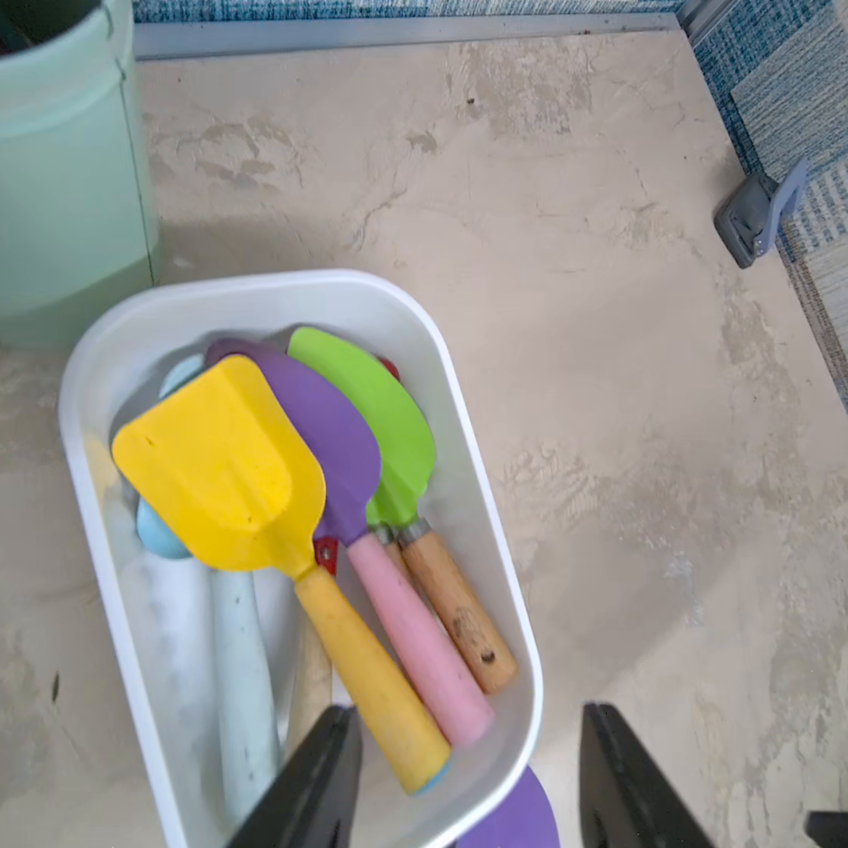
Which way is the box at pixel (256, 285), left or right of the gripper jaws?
left

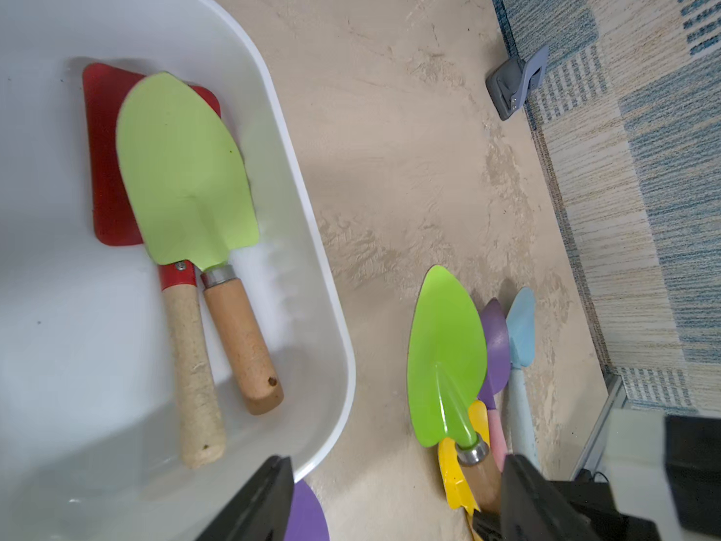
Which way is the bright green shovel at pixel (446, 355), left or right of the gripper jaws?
right

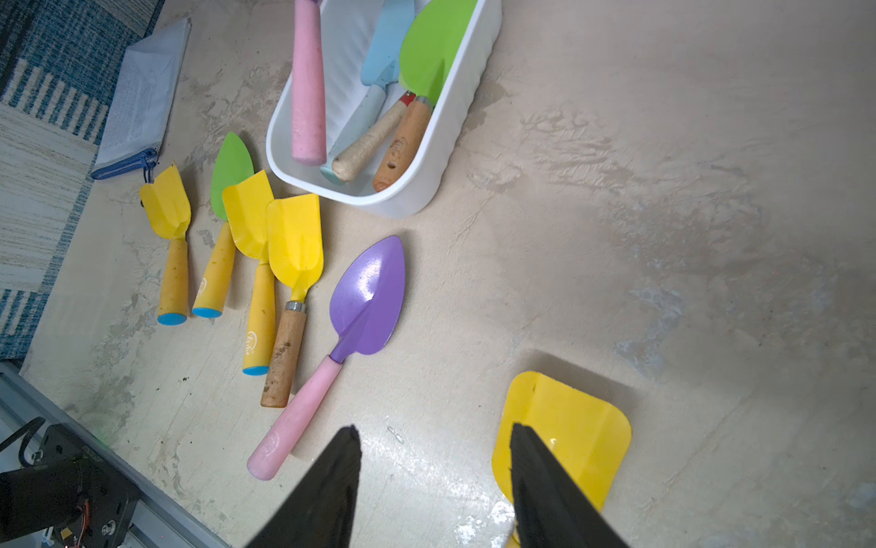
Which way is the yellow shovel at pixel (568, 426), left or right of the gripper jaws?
right

